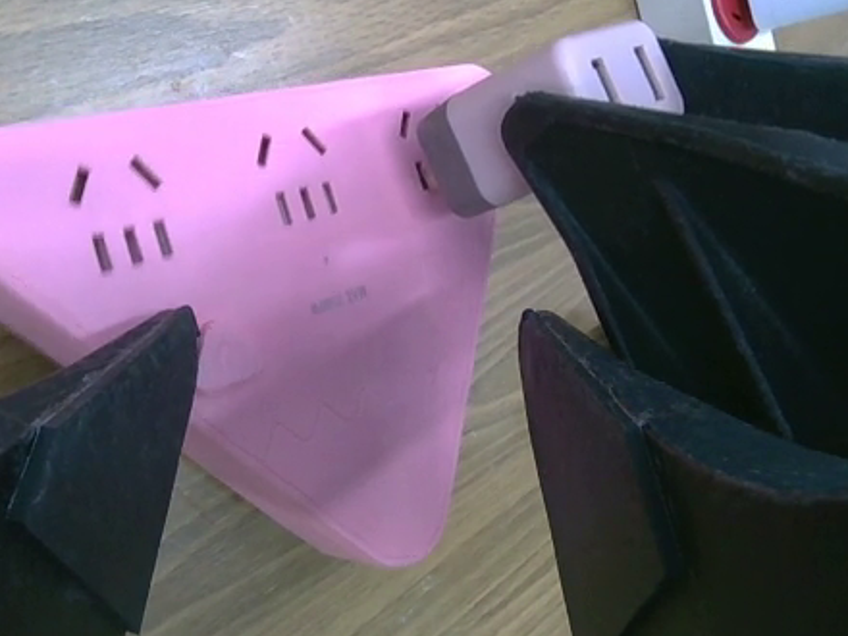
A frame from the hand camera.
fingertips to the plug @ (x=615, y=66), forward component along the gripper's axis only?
about 0.043 m
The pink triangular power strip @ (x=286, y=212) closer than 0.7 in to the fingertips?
nope
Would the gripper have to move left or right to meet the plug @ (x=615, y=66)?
right
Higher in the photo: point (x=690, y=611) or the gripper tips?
the gripper tips
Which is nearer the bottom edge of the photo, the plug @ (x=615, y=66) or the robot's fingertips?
the robot's fingertips
